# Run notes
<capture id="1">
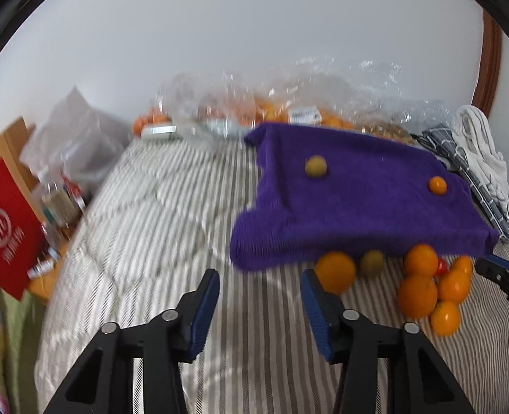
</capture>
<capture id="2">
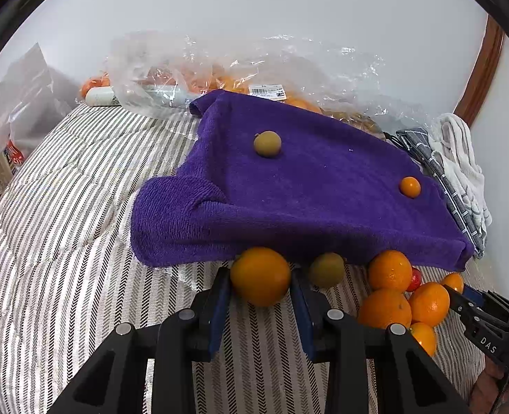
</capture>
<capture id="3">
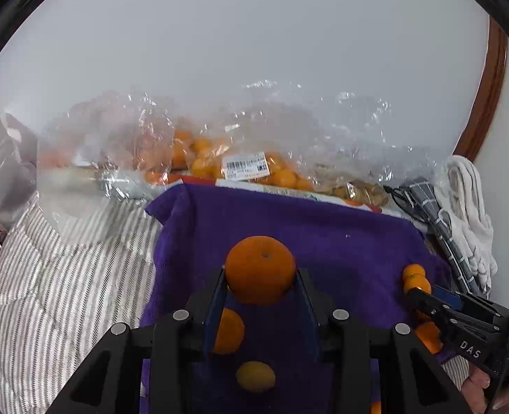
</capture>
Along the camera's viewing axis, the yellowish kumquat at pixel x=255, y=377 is 10.1 centimeters out.
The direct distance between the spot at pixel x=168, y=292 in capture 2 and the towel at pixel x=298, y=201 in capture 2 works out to 12.7 centimeters.
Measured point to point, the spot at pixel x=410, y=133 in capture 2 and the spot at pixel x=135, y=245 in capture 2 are 50.8 centimeters apart.
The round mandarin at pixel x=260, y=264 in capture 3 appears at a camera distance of 10.8 centimeters.
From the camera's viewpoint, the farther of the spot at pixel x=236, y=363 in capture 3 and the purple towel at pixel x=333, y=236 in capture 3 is the purple towel at pixel x=333, y=236 in capture 3.
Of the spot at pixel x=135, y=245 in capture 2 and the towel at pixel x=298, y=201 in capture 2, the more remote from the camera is the towel at pixel x=298, y=201 in capture 2.
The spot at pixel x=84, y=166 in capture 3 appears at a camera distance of 18.9 centimeters.
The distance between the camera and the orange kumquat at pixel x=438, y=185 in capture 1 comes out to 24.5 centimeters.
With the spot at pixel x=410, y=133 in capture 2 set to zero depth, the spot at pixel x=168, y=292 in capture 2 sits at -24.4 centimeters.
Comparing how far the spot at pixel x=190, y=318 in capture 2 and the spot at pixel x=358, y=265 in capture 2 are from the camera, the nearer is the spot at pixel x=190, y=318 in capture 2.
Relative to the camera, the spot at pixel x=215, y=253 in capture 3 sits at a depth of 18.7 centimeters.
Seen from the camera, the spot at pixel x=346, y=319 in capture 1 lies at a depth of 6.9 centimeters.
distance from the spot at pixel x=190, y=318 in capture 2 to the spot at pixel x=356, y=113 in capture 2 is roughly 40.5 centimeters
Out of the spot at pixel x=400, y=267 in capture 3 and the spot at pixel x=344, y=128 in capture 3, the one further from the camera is the spot at pixel x=344, y=128 in capture 3.
